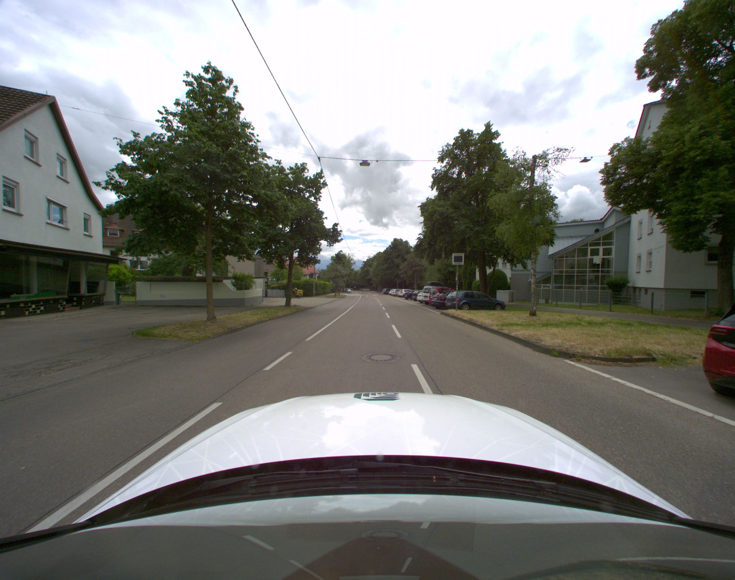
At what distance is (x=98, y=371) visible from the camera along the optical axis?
5.36 meters

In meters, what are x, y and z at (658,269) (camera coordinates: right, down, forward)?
(18.77, -1.22, 18.09)

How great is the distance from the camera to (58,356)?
5976 millimetres

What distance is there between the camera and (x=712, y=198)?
10.5m

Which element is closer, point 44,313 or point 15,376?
point 15,376

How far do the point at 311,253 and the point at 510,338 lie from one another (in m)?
18.5

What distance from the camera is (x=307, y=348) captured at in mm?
7123

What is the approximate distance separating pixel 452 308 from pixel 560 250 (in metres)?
18.2

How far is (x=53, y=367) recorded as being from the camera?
5387mm

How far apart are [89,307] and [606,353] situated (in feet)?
77.2

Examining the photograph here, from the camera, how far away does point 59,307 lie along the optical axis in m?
13.6

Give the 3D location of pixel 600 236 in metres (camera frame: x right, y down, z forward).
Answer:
(21.50, -4.82, 25.94)

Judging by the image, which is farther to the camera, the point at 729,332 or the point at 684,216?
the point at 684,216

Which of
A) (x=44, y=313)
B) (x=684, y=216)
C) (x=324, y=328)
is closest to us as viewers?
(x=324, y=328)

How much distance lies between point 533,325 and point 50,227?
23242mm

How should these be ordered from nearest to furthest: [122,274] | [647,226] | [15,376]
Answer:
[15,376]
[647,226]
[122,274]

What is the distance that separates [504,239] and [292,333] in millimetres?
10430

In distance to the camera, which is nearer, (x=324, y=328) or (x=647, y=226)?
(x=324, y=328)

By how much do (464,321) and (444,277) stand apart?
163 ft

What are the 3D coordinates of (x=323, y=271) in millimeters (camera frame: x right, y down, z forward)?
(-8863, -3071, 49429)

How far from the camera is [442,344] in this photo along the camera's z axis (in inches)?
286

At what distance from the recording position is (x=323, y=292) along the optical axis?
62298 millimetres

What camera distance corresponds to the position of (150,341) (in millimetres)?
7684
